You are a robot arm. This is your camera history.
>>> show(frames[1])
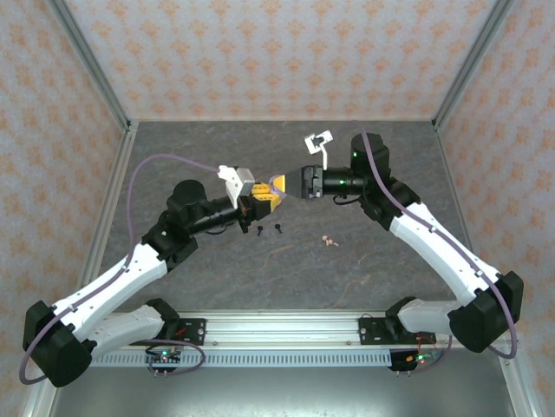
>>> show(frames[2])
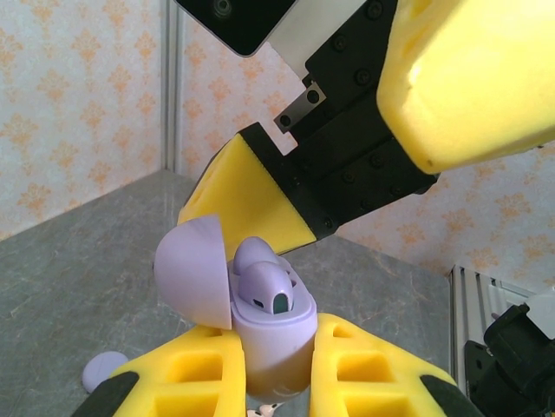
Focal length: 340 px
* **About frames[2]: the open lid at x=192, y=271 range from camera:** 3 inches
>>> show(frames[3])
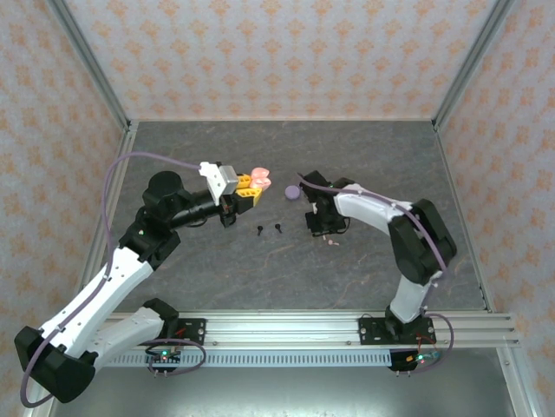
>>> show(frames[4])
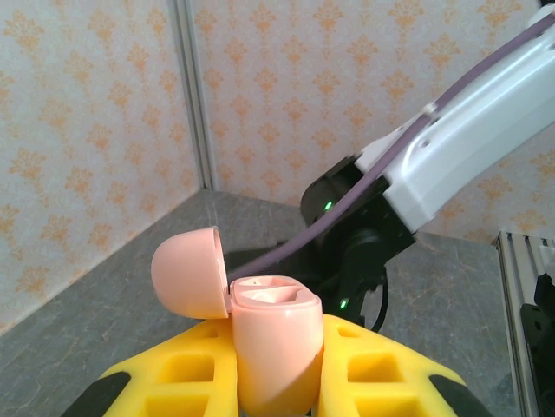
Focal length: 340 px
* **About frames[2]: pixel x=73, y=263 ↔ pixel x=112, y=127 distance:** 13 inches
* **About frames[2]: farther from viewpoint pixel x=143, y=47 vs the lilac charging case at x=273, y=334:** pixel x=143, y=47
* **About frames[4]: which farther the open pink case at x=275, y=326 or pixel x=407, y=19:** pixel x=407, y=19
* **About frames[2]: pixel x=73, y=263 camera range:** 21 inches
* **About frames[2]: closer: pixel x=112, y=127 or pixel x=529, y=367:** pixel x=529, y=367
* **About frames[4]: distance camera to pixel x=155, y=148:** 31 inches
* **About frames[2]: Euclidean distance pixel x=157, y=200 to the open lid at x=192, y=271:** 28 inches
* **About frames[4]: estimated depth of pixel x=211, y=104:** 34 inches
